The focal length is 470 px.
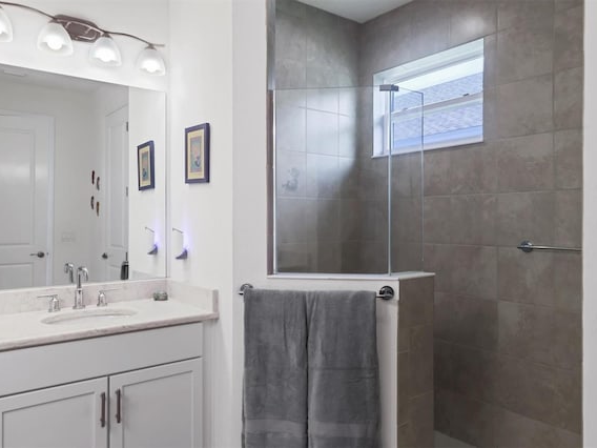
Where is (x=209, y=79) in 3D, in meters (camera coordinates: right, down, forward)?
(-0.43, -0.71, 2.28)

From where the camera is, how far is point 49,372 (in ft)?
5.92

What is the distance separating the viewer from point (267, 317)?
6.63ft

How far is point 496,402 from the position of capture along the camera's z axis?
2.53 meters

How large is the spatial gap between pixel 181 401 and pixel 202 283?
0.56 metres

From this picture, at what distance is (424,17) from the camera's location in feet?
9.40

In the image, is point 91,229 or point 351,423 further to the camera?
point 91,229

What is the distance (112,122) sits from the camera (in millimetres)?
2512

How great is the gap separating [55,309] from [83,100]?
1.07 m

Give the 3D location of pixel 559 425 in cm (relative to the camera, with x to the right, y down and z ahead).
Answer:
(127, 98, 227)

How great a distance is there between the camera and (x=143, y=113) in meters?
2.58

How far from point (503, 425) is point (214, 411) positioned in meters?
1.53

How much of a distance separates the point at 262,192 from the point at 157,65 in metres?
1.02

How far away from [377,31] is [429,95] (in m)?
0.80

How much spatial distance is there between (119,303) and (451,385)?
1.94 m

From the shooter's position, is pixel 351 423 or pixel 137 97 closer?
pixel 351 423

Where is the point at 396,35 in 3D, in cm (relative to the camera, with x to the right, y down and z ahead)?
(64, -122, 303)

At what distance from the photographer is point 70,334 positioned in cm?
184

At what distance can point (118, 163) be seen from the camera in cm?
254

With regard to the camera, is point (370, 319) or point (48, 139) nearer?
point (370, 319)

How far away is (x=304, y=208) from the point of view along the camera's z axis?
219 cm
